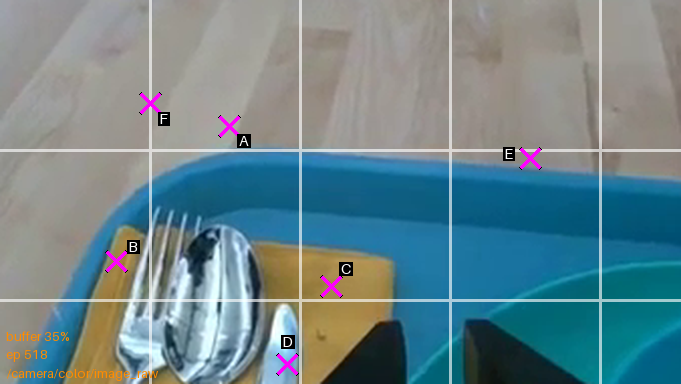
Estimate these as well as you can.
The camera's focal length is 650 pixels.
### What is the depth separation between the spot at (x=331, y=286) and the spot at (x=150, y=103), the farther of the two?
11.3 cm.

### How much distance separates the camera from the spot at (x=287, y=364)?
24.9 cm.

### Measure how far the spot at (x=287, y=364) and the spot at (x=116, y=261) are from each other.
8.7 cm.

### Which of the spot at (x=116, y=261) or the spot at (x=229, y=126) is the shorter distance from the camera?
The spot at (x=116, y=261).

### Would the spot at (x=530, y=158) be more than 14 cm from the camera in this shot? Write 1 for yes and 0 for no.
1

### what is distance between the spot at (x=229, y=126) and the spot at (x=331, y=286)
13.4 cm.

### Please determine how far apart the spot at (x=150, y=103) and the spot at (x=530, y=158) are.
21.6 cm.

